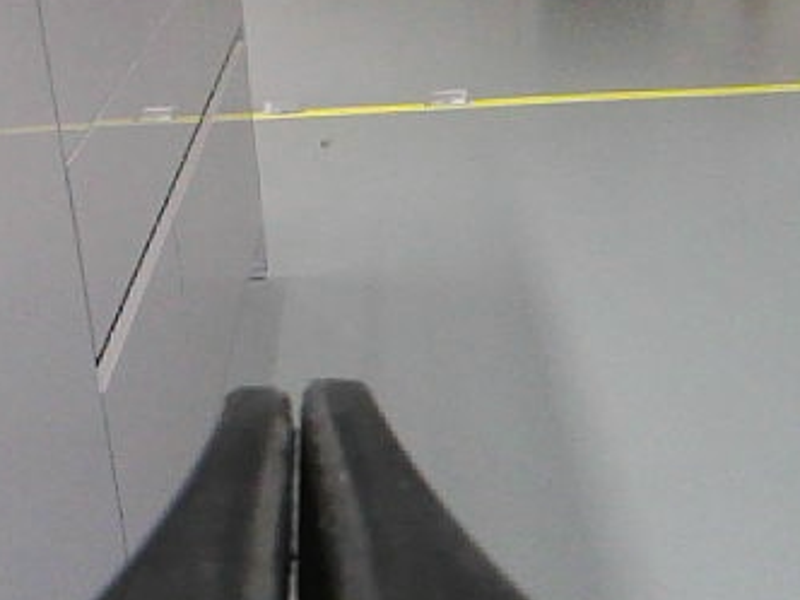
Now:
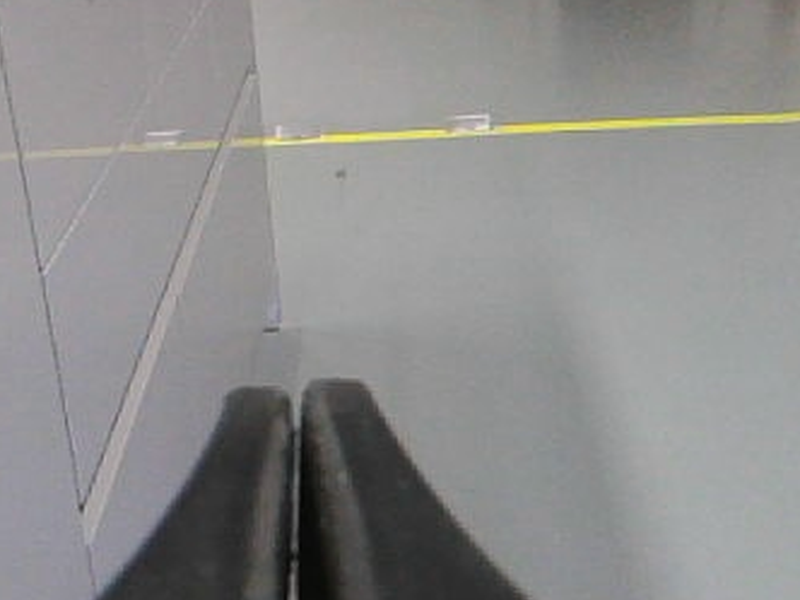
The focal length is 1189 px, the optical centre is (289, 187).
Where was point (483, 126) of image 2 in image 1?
[459, 100]
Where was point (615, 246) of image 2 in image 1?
[577, 205]
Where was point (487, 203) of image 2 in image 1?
[461, 169]
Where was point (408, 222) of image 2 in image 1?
[387, 186]
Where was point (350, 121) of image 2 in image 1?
[335, 97]
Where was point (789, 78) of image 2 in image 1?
[748, 55]
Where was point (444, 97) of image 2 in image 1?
[424, 75]
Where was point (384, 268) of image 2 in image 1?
[363, 226]
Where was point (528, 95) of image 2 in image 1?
[503, 72]
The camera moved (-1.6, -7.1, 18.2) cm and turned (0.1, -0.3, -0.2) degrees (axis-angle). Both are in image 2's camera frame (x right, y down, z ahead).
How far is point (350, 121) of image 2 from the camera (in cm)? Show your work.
In image 1: (335, 97)
Lens distortion: small
Corrected for the turn = (335, 97) rotated by (-0.1, 0.3, 0.2) degrees = (342, 99)
Disparity in y = 99 - 121 = -22 px
Pixels from centre = 99 - 187 = -88 px
Depth = (focal length × move down - pixels from centre × move ahead) / disparity = (1189 × (-7.1) - (-88) × 18.2) / (-22) = (-8441.9 - (-1601.6)) / (-22) = -6840.3 / (-22) = 310.9 cm
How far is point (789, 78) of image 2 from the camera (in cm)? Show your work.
In image 1: (748, 55)
Lens distortion: small
Corrected for the turn = (748, 55) rotated by (-0.1, 0.3, 0.2) degrees = (756, 58)
Disparity in x = 756 - 789 = -33 px
Pixels from centre = 756 - 289 = 467 px
Depth = (focal length × move right - pixels from centre × move ahead) / disparity = (1189 × (-1.6) - 467 × 18.2) / (-33) = (-1902.4 - 8499.4) / (-33) = -10401.8 / (-33) = 315.2 cm
